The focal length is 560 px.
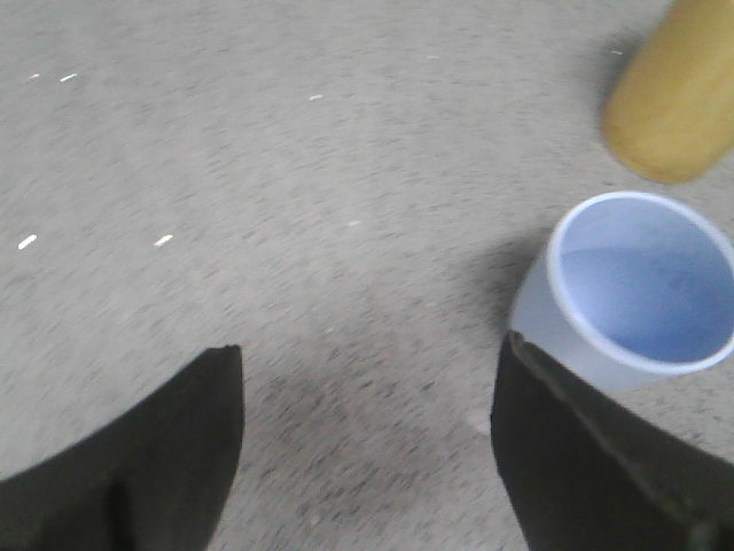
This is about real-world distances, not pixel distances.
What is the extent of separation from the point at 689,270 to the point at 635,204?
0.04m

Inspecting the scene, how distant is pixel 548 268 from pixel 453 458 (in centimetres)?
12.4

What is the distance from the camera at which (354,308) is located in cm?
32.0

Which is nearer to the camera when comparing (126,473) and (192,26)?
(126,473)

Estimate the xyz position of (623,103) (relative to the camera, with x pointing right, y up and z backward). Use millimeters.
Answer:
(157, 90, -348)

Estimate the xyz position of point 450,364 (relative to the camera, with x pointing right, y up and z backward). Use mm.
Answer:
(45, -63, -310)

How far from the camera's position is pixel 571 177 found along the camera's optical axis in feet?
1.20

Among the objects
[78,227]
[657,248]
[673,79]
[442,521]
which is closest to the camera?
[657,248]

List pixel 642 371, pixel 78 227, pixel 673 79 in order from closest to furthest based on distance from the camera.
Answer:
1. pixel 642 371
2. pixel 673 79
3. pixel 78 227

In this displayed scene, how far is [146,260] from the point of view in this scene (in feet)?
1.06

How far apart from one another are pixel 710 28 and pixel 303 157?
22.7 centimetres

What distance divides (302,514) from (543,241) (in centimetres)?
20.5

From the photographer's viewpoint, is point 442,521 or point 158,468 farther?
point 442,521

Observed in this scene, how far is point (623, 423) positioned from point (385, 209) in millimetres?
271

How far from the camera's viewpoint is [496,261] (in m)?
0.34

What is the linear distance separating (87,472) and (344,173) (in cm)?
29.7

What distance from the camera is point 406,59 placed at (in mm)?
398

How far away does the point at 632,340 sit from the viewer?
27.5cm

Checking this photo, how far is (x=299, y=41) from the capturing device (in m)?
0.40

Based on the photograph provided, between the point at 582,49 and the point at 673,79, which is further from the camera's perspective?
the point at 582,49

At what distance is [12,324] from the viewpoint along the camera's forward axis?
302 mm

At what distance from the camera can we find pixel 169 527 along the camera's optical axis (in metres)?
0.08

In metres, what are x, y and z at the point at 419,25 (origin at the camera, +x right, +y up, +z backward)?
(0.037, 0.163, -0.412)
